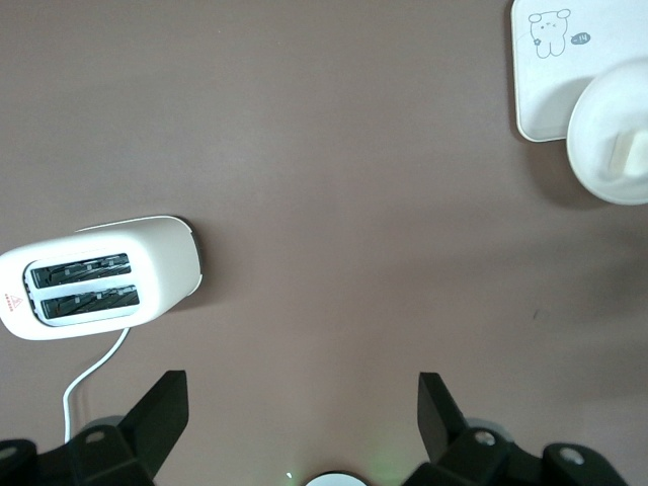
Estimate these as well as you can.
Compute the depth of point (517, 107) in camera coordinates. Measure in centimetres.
59.2

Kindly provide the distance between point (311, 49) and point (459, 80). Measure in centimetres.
22.8

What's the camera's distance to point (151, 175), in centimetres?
62.4

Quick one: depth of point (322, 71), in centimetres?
59.1

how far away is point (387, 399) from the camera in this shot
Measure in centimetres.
68.6

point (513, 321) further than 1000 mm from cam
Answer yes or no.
no

